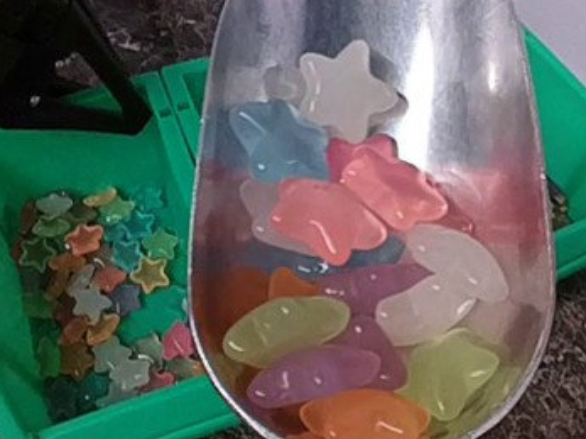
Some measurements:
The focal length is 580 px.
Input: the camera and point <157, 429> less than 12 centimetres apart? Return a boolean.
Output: false
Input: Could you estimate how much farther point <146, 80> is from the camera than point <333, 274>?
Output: 20.3 centimetres
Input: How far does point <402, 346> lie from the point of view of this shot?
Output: 9.5 centimetres
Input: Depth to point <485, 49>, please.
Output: 10.8 centimetres
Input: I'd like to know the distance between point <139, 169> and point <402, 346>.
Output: 27.4 centimetres
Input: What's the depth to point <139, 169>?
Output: 34.0 centimetres
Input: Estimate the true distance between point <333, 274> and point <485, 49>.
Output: 5.4 centimetres
